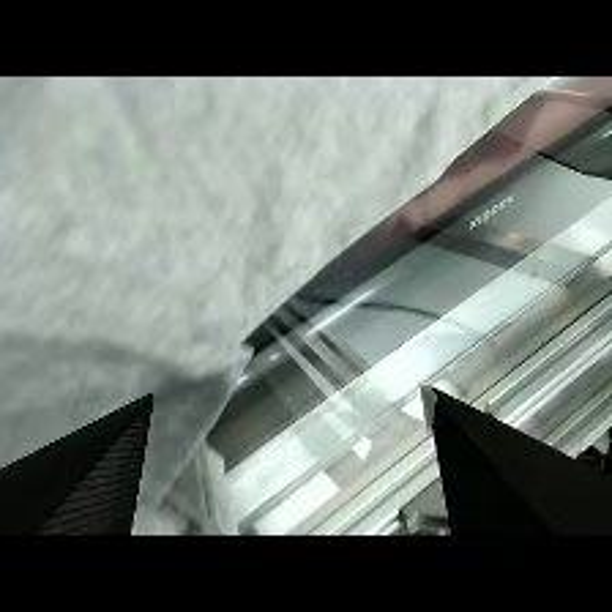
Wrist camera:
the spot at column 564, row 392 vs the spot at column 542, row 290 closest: The spot at column 542, row 290
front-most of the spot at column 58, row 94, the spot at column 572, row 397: The spot at column 58, row 94
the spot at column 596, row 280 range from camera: 36.0 cm
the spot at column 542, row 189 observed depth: 28.3 cm
